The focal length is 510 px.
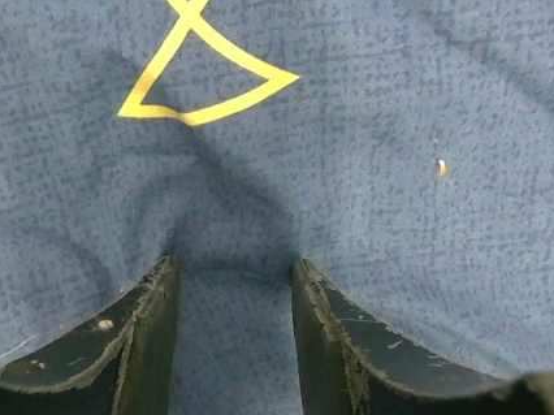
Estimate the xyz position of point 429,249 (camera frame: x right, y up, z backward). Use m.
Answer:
(0.045, -0.013, -0.158)

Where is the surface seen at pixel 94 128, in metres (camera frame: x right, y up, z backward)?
(-0.051, 0.022, -0.135)

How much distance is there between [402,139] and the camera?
5.87 inches

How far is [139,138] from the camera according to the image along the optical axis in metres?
0.139

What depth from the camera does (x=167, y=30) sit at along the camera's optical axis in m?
0.131

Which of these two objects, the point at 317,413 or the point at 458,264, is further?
the point at 458,264

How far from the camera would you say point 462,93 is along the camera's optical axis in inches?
5.89

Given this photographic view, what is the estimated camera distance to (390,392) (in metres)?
0.056

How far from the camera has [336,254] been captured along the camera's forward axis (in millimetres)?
152

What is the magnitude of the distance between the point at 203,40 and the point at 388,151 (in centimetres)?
6.1

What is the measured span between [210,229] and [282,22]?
61 mm

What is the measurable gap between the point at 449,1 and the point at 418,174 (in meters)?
0.049

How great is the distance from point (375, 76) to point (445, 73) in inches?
0.85

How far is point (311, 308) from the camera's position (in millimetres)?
107

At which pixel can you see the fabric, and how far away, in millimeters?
[356, 90], 141 millimeters

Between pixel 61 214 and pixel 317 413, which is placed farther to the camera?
pixel 61 214

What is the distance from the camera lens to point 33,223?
136 millimetres
